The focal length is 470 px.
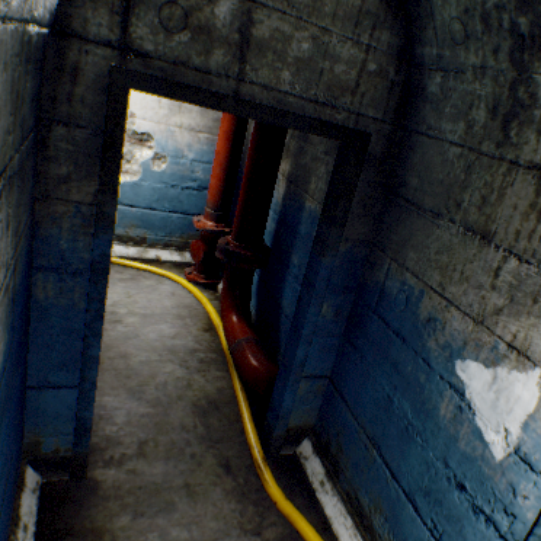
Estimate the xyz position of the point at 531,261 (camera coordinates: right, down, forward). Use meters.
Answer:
(1.00, -0.04, 1.67)

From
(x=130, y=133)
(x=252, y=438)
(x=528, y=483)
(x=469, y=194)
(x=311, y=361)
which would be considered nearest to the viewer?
(x=528, y=483)

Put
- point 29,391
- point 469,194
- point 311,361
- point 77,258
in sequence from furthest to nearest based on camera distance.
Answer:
1. point 311,361
2. point 29,391
3. point 77,258
4. point 469,194

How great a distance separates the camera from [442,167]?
2173mm

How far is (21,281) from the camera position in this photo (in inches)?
71.2

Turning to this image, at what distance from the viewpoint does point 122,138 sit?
2.08m

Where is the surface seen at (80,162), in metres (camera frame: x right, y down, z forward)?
(-0.79, -0.46, 2.10)

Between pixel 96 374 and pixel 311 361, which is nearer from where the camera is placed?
pixel 96 374

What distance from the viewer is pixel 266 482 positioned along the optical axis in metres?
2.90

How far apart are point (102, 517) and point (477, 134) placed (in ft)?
8.78

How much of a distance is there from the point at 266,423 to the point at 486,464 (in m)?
1.69

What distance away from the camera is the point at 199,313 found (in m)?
4.87

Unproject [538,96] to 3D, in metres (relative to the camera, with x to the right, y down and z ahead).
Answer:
(1.00, -0.64, 1.62)

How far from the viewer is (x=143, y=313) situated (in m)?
4.64

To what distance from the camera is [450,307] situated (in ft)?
6.75

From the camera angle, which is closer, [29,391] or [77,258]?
[77,258]

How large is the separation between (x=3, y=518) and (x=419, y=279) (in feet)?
6.62

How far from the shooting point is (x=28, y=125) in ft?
5.34

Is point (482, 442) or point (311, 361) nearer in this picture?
point (482, 442)

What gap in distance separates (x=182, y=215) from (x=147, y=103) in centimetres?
130

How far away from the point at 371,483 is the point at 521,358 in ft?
4.12

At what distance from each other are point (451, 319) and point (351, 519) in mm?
1406

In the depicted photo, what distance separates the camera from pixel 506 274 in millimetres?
1774
